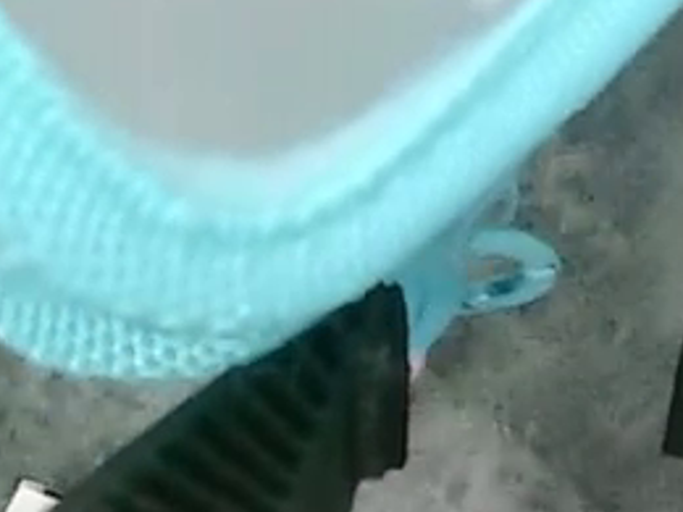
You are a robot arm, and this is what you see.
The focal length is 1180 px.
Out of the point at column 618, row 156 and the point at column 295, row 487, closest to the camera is the point at column 295, row 487.
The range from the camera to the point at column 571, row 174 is 17.8cm.
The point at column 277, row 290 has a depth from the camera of 11.8cm.
